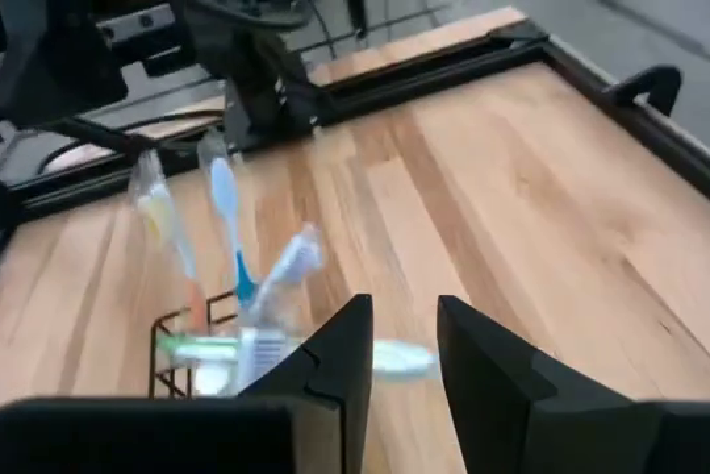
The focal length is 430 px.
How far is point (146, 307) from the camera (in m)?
0.418
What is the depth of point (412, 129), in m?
0.523
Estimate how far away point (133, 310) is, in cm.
41.9
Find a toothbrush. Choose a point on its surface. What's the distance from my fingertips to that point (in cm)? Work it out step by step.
Where the fingertips would meet: at (405, 311), depth ≈ 10.9 cm
Toothbrush: at (225, 191), depth ≈ 23.2 cm
Forward = object depth - fingertip depth = 23.2 - 10.9 = 12.3 cm
Right of the fingertips ≈ -8.6 cm
Down from the fingertips ≈ -4.4 cm
Distance = sqrt(forward^2 + right^2 + down^2) = sqrt(12.3^2 + (-8.6)^2 + (-4.4)^2) = 15.6 cm
